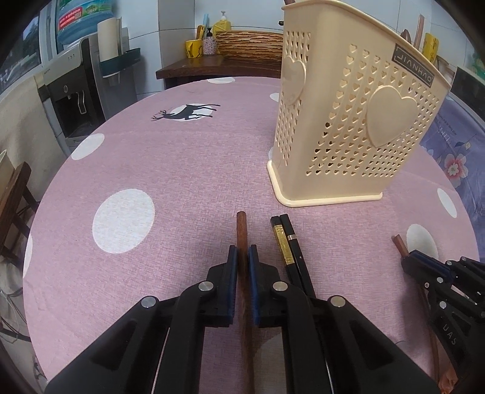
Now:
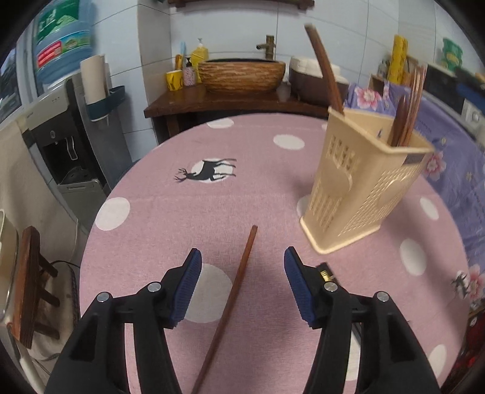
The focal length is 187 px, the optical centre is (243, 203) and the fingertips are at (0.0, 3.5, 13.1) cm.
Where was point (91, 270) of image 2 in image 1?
[51, 193]
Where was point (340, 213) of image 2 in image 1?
[298, 126]
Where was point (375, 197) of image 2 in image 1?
[354, 108]
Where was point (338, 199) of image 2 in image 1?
[296, 106]
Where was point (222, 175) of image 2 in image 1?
[197, 116]
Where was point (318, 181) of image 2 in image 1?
[280, 97]
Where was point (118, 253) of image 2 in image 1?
[76, 178]
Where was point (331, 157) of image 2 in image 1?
[288, 54]
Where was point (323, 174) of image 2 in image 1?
[283, 83]
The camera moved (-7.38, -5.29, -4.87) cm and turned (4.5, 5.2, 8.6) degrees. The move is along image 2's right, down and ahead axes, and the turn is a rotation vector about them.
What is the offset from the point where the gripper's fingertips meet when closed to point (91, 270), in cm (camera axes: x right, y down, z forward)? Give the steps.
Same point in image 1: (51, 193)
Lens distortion: too large to triangulate
Depth by eye ≈ 17.7 cm
Right of the camera ≈ -20.6 cm
Down from the camera ≈ 9.1 cm
Offset = (right, down, depth) - fingertips = (-20.6, 9.1, 17.7) - (0.0, 3.5, 13.1) = (-20.6, 5.6, 4.6) cm
Is that point where the fingertips would close? no
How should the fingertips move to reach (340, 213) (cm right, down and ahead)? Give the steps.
Same point in image 1: (298, 126)
Lens distortion: too large to triangulate
Depth by eye ≈ 15.8 cm
Right of the camera ≈ 9.2 cm
Down from the camera ≈ 1.0 cm
Offset = (right, down, depth) - fingertips = (9.2, 1.0, 15.8) - (0.0, 3.5, 13.1) = (9.2, -2.5, 2.7) cm
Is that point where the fingertips would close? no
